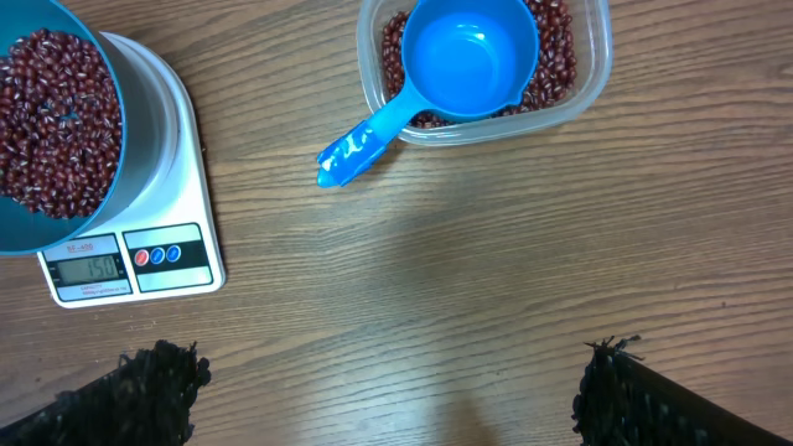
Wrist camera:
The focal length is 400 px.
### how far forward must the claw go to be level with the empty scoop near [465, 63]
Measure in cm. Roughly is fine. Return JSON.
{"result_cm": 24}

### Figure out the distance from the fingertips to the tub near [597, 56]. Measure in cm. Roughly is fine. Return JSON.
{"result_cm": 25}

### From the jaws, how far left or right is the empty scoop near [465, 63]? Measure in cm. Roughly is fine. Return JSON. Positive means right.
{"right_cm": 5}

